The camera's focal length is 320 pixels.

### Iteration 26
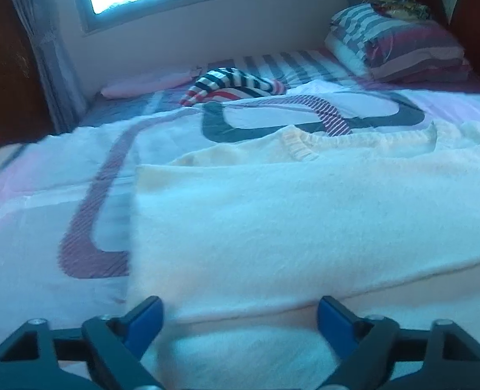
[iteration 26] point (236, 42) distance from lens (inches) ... 65.2

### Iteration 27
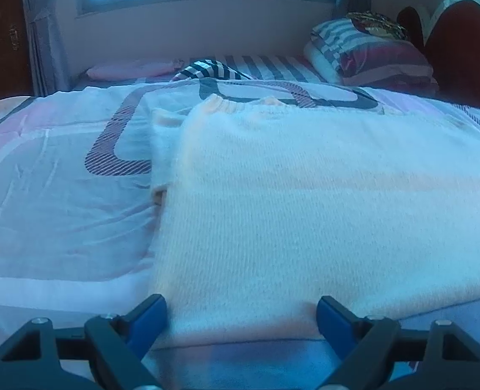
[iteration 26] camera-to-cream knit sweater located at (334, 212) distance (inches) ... 7.8
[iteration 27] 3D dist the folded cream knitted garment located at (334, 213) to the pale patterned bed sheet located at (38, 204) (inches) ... 9.0
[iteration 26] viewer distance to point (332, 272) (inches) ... 6.3
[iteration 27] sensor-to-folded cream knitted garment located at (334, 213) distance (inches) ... 8.2
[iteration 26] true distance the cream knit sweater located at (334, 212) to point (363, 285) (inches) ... 2.3
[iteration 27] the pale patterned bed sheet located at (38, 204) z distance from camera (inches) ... 8.6
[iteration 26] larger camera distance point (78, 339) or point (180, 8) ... point (180, 8)
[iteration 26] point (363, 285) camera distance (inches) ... 5.9
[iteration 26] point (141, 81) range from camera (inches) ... 60.1
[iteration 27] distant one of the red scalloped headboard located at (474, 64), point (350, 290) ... red scalloped headboard located at (474, 64)
